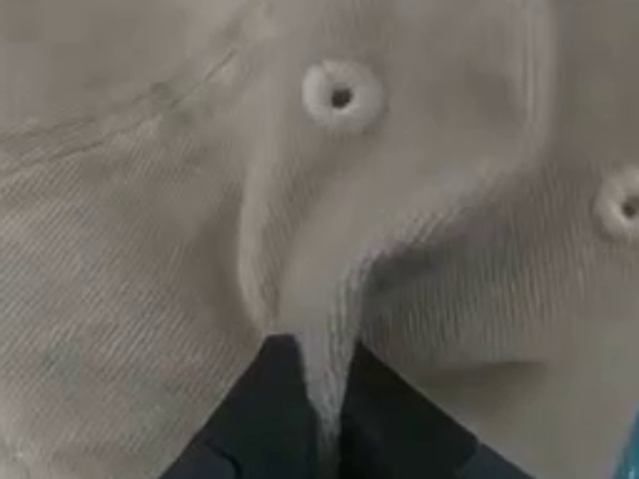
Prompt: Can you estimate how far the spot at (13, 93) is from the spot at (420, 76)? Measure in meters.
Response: 0.07

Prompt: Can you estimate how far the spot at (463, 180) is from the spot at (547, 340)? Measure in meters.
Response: 0.03

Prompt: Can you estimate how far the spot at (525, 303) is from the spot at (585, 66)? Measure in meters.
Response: 0.04

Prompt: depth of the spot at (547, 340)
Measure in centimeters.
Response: 12

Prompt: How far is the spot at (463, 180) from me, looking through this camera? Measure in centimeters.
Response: 11

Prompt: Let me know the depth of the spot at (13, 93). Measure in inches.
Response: 5

